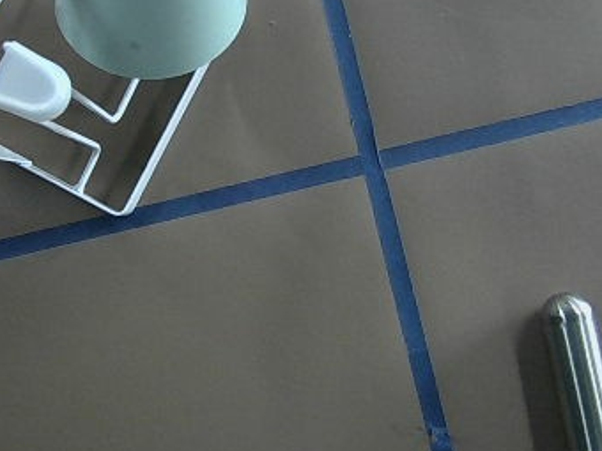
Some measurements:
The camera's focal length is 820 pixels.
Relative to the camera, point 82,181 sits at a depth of 0.397 m.
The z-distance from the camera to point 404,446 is 0.401 m.
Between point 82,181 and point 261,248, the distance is 0.093 m.
